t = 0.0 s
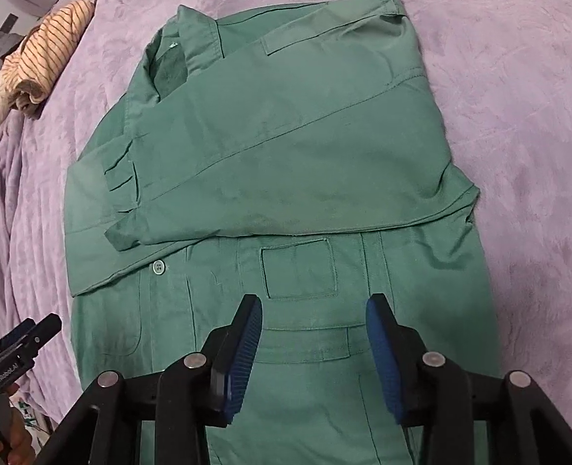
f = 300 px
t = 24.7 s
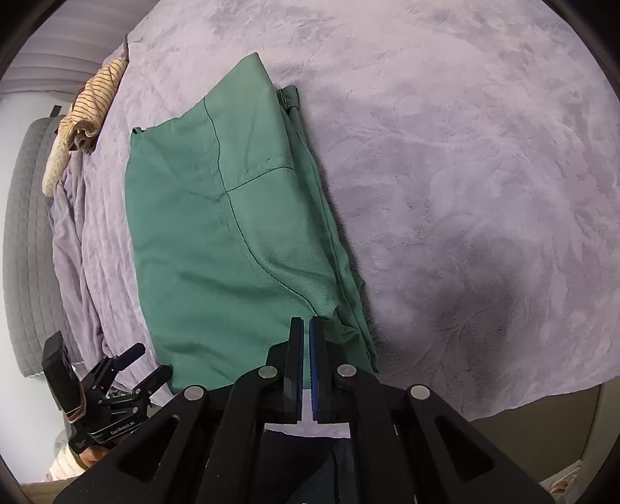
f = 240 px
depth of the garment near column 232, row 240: 16.6 centimeters
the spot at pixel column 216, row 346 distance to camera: 18.3 centimeters
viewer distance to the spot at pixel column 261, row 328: 16.7 centimeters
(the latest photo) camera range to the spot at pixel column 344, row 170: 15.6 centimeters
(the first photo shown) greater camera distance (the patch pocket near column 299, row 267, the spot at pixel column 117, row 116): the spot at pixel column 117, row 116
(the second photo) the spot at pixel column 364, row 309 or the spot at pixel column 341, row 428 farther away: the spot at pixel column 341, row 428
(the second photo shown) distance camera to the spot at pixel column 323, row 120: 16.6 centimeters
